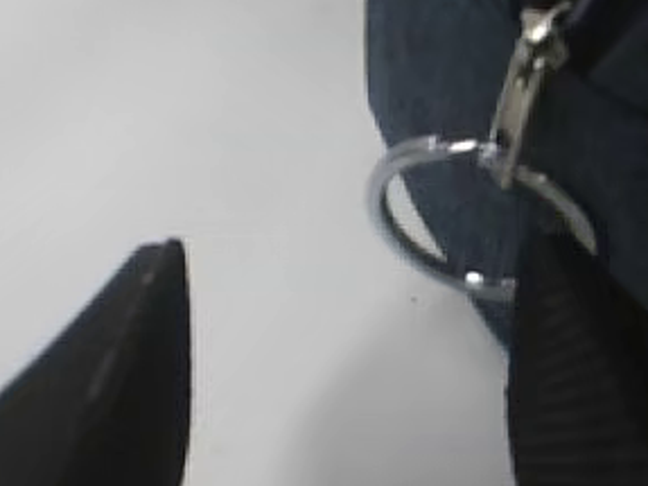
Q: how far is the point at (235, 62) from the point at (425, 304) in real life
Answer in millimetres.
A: ~74 millimetres
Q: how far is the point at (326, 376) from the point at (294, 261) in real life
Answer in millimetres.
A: ~25 millimetres
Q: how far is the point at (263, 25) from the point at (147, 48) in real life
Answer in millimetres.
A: ~26 millimetres
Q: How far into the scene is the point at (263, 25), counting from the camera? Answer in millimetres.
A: Roughly 246 millimetres.
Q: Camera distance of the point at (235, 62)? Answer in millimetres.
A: Depth: 241 millimetres.
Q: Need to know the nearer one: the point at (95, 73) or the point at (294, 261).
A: The point at (294, 261), I think.
